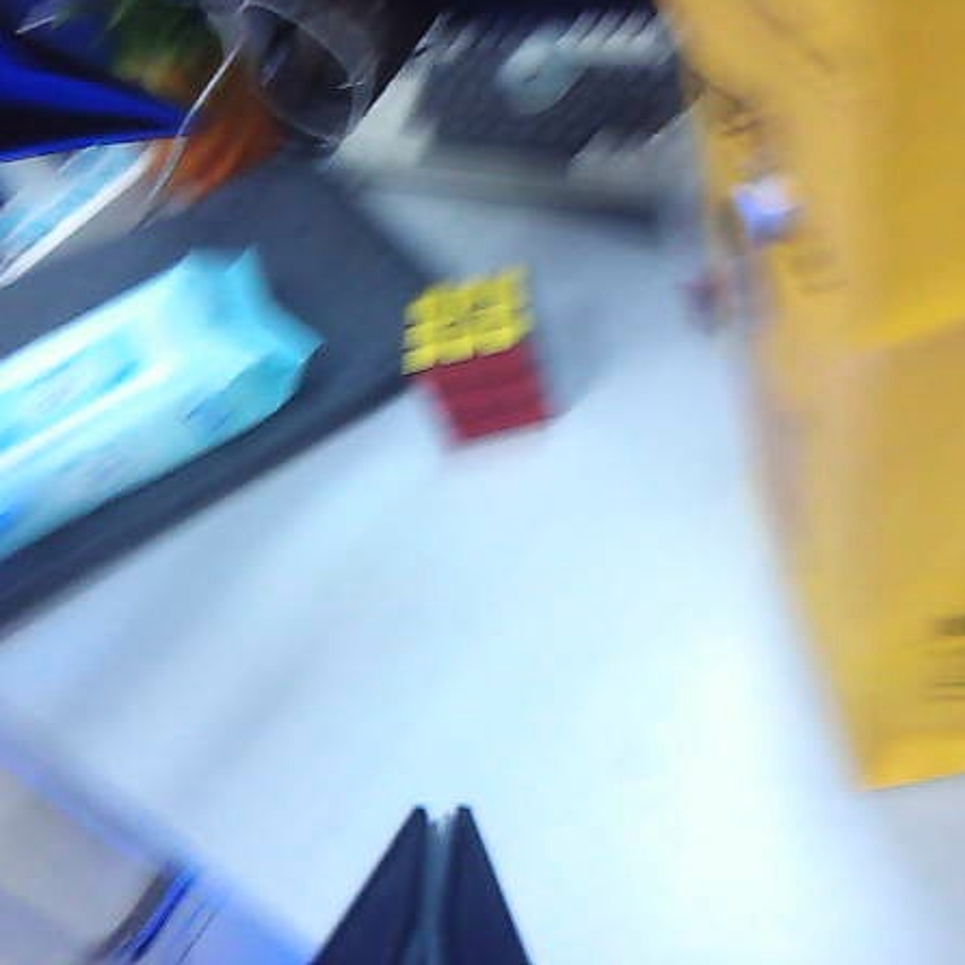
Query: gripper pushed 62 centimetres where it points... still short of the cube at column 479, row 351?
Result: no
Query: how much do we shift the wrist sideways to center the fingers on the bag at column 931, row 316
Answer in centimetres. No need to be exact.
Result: Roughly 8 centimetres to the right for the bag at column 931, row 316.
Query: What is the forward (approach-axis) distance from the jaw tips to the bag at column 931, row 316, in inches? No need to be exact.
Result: Around 5 inches to go.
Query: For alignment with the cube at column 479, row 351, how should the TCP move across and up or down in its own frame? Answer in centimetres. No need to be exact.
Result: The sideways and vertical offset from the gripper's axis to the cube at column 479, row 351 is 2 centimetres to the left and 12 centimetres down.
